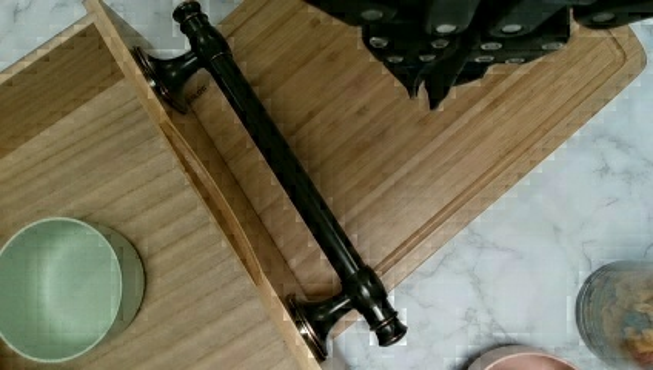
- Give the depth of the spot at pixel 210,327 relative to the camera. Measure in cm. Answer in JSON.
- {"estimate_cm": 42.0}
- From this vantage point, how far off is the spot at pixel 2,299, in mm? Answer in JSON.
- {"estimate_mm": 389}
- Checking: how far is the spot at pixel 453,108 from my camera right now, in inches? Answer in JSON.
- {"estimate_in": 17.5}
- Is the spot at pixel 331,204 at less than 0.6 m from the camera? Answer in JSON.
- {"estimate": true}
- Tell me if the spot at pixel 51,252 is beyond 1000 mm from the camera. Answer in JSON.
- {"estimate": false}
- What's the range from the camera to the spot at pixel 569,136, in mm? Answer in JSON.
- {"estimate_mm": 434}
